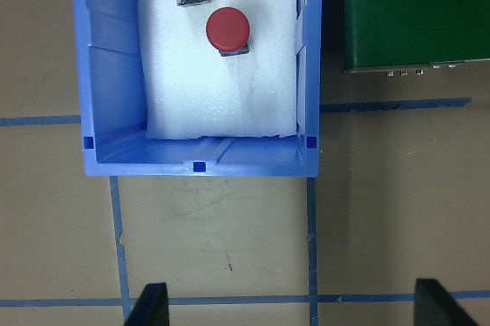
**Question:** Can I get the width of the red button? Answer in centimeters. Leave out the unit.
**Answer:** 3.8

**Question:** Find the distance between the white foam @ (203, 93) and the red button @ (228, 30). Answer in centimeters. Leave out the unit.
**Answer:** 10.2

